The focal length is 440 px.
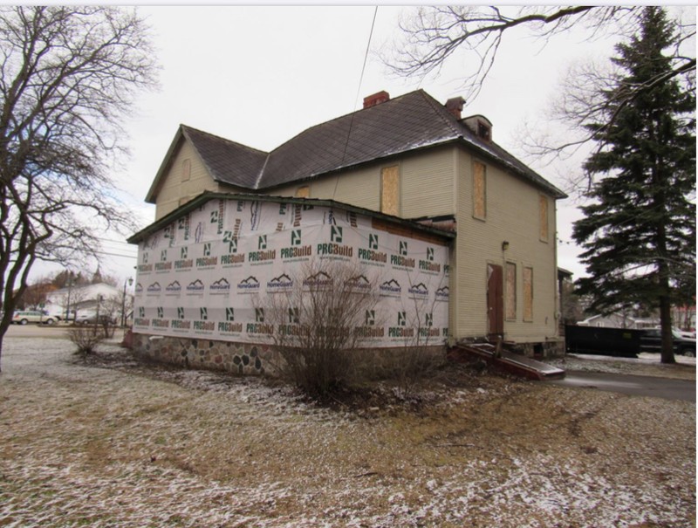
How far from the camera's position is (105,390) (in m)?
8.19

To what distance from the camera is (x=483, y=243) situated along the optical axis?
1388 cm

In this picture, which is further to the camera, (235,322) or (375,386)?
(235,322)

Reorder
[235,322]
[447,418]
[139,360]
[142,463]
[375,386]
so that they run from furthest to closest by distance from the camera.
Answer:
[139,360], [235,322], [375,386], [447,418], [142,463]

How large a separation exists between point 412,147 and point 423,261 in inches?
152

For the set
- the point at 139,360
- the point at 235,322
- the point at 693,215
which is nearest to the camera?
the point at 235,322

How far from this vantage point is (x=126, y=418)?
6219 millimetres

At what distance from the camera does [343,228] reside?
372 inches

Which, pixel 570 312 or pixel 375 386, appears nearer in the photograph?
pixel 375 386

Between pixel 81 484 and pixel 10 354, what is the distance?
1309 centimetres

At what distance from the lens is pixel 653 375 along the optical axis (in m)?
13.5

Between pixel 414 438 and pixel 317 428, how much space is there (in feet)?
4.22

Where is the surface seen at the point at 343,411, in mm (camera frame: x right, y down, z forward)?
(-85, 2221, 6691)

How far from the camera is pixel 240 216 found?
36.5 feet

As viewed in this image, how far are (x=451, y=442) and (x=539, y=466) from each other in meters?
1.08

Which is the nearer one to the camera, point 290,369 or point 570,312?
point 290,369

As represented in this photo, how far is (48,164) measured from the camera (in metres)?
9.16

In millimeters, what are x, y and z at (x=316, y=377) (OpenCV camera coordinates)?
(-531, 1841, 7211)

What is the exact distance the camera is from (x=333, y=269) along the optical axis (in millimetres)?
7855

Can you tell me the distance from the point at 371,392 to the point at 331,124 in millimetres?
15533

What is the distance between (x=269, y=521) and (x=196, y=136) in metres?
19.3

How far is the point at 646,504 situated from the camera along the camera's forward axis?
3.94m

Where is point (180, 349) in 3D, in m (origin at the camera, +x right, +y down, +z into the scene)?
(-4.63, 2.35, 12.19)
